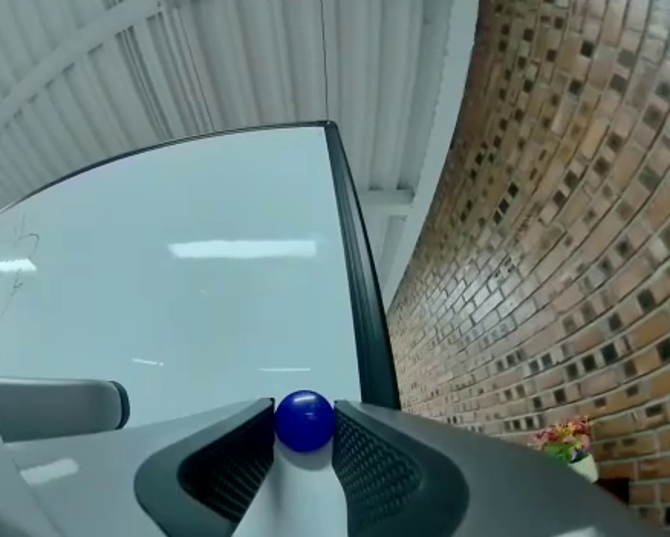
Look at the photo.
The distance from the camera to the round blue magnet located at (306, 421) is 10 cm.
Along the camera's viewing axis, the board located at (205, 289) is 14 cm out.
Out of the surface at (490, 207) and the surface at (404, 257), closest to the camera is the surface at (490, 207).
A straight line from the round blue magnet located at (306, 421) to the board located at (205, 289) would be 11 cm long.
